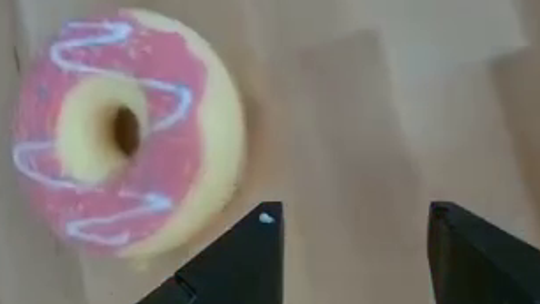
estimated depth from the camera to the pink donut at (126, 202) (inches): 7.1
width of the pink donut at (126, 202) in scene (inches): 3.0
